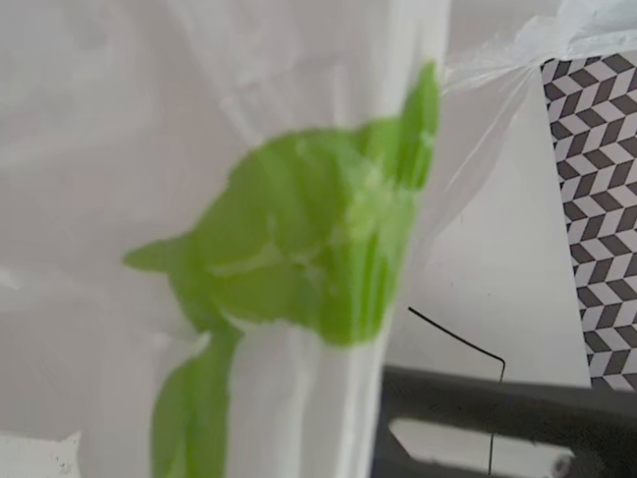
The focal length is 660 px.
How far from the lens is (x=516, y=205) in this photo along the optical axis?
74.2 cm

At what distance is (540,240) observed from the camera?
30.44 inches

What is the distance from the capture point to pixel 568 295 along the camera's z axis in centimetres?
80.1

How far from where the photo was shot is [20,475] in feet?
0.91

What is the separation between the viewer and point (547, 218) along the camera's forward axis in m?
0.80

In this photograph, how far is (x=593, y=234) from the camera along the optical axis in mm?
832

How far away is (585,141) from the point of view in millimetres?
843
